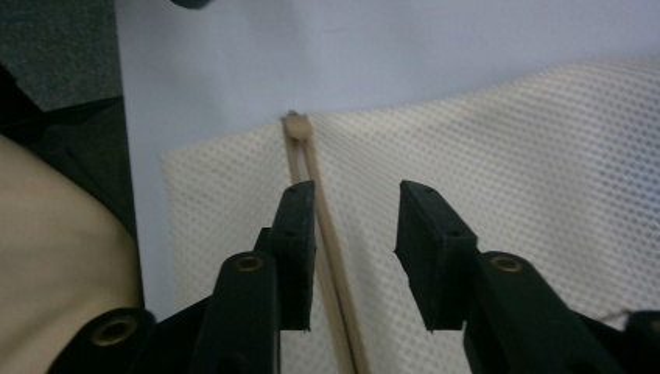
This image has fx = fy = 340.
How far from the camera would you say pixel (x=262, y=156) is?
(A) 6.6 in
(B) 3.6 in
(C) 1.9 in
(D) 12.3 in

A

Check whether the distance from the camera to pixel (x=550, y=19) exceeds 4 in.
(A) Yes
(B) No

A

Is it the case that pixel (x=209, y=228) lies farther from the camera than pixel (x=620, y=24)?
(A) No
(B) Yes

A

If you stretched a string from pixel (x=260, y=186) straight to pixel (x=262, y=156), how long would it be? Answer in inches.

0.6 in

Please tell me the depth of pixel (x=260, y=186) as seen from the camera.
(A) 6.4 in
(B) 11.8 in

A

Tell me the distance from the viewpoint to pixel (x=383, y=130).
(A) 9.9 in
(B) 4.9 in
(C) 6.9 in

C

For the log: distance between pixel (x=209, y=228) and pixel (x=383, y=130)?
(A) 3.9 in
(B) 6.3 in
(C) 16.2 in
(D) 10.1 in

A

